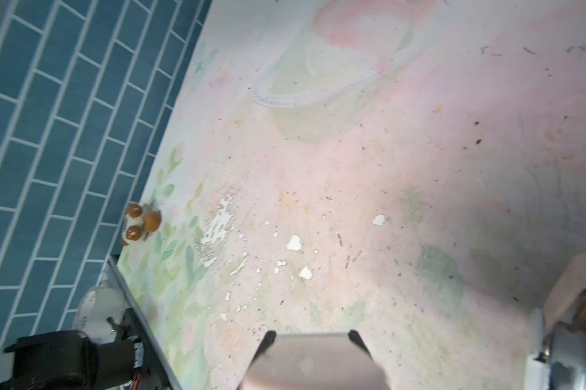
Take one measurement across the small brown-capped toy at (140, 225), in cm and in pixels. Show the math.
Real size ≈ 7.0 cm
Edge pixels: (124, 223), (157, 229)
Size in pixels = √((157 - 124)² + (229 - 223)²) = 34 px
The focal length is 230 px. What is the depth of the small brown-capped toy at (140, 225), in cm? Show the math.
Depth = focal length · real size / size in pixels = 230 · 7.0 / 34 = 47.4 cm
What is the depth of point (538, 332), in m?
0.14
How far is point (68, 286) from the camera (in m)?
0.54
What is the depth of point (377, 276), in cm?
20.5
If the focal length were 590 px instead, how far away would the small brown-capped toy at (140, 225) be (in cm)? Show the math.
Depth = focal length · real size / size in pixels = 590 · 7.0 / 34 = 121.5 cm
